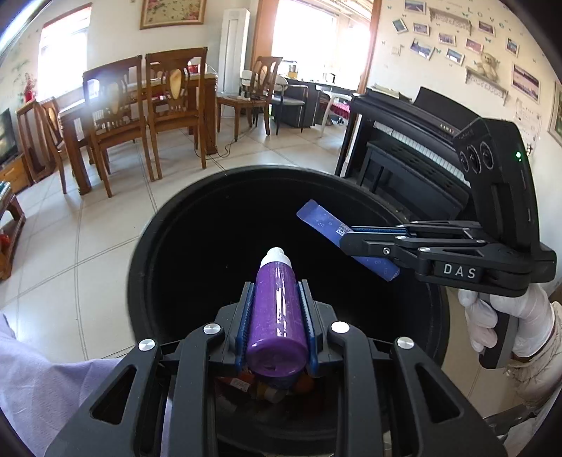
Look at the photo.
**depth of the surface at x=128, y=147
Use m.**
1.933 m

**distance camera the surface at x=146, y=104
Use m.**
1.156 m

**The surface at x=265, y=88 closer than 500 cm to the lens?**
yep

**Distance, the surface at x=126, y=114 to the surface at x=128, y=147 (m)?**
1.050 m

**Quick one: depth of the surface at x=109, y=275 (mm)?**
854 mm

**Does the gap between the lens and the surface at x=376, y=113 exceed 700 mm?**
yep

